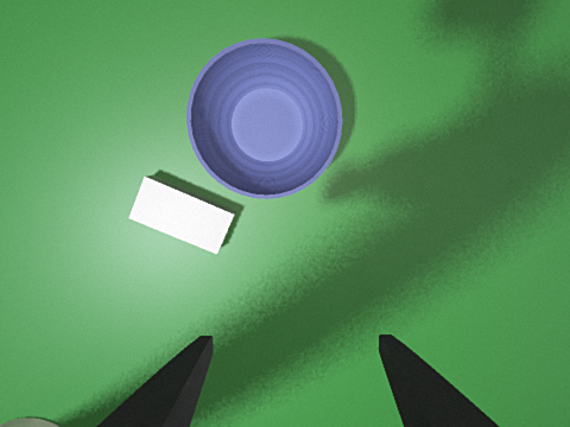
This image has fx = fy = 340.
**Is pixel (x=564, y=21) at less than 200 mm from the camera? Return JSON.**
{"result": false}

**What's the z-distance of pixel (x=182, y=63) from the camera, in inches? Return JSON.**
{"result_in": 10.4}

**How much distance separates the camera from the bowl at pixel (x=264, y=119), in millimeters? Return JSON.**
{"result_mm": 268}

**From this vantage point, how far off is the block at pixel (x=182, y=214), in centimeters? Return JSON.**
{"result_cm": 26.8}

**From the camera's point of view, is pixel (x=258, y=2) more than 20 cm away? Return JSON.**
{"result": true}

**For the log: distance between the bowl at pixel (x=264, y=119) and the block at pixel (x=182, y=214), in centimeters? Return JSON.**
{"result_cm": 9.9}

